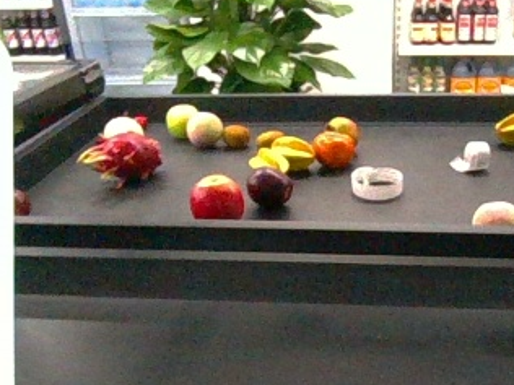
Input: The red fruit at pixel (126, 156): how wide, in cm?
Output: 9.6 cm.
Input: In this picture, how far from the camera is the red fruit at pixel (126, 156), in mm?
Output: 1264 mm.
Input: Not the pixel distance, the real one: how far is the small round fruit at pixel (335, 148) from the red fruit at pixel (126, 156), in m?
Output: 0.414 m.
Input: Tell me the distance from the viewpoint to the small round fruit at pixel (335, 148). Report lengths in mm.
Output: 1325 mm.
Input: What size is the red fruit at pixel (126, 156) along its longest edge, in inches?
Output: 5.4 in.
